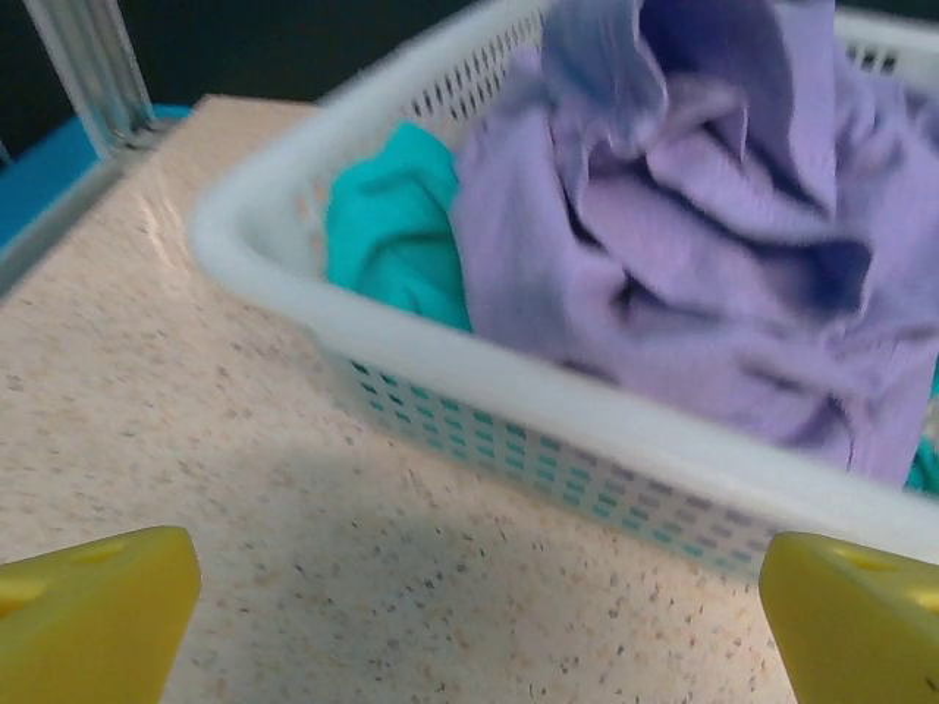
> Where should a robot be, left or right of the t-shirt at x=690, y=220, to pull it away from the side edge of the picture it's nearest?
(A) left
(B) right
(A)
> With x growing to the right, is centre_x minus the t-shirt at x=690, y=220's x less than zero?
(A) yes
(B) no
(A)
